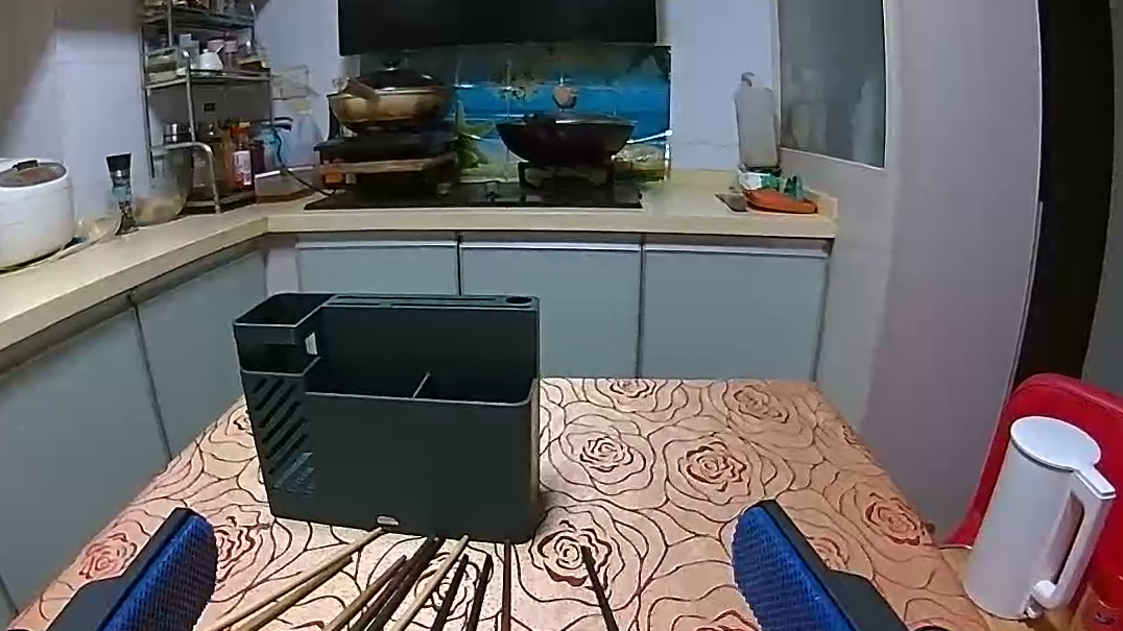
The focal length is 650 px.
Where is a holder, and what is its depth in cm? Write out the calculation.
Location: (419, 456)
Edges: (388, 294), (388, 522)
Size in pixels = 522 - 294 = 228 px
Actual size ≈ 16.8 cm
Distance = focal length × actual size / size in pixels = 650 × 16.8 / 228 = 47.9 cm
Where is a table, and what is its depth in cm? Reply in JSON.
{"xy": [742, 487], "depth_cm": 49.3}
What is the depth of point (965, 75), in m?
0.727
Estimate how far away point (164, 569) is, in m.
0.092
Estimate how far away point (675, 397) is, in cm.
66.3
